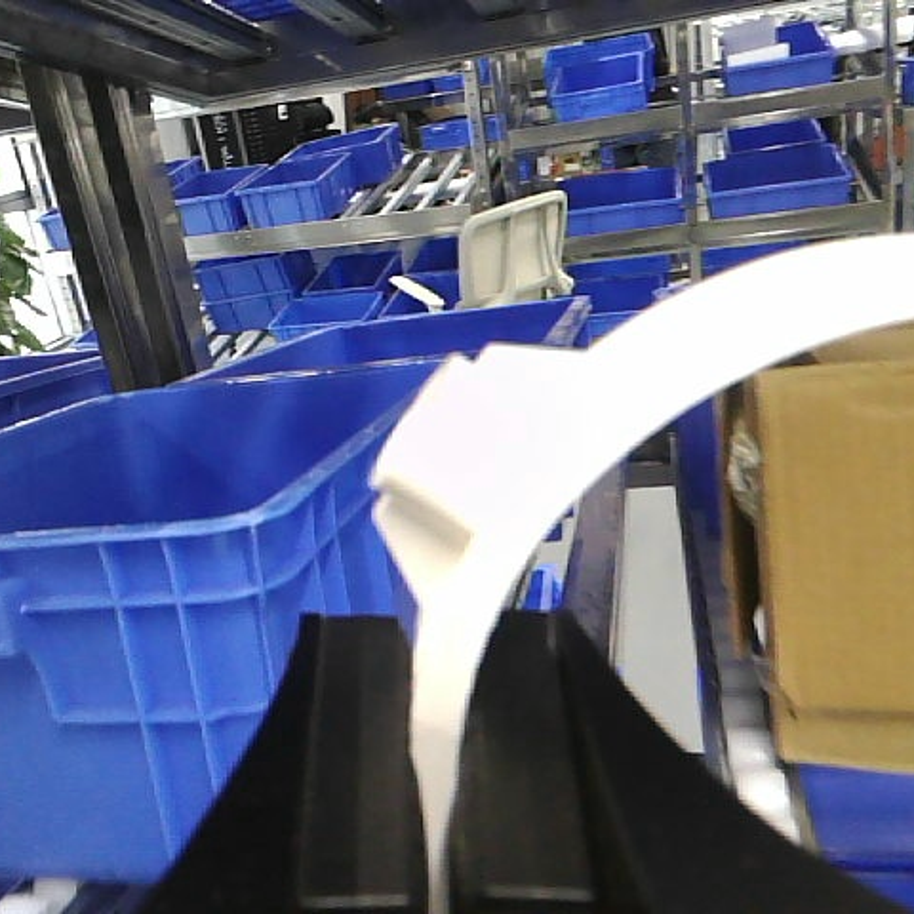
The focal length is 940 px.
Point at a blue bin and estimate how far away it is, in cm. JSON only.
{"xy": [115, 560], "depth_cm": 37.0}
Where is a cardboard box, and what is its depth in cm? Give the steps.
Pixel: (888, 560)
Endpoints: (883, 362), (883, 766)
Apparent span = 766 − 362 = 404 px
Physical span ≈ 18.8 cm
Depth = focal length × physical span ÷ apparent span = 940 × 18.8 ÷ 404 = 43.7 cm
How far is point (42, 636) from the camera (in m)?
0.386
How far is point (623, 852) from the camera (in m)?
0.074
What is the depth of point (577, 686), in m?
0.098
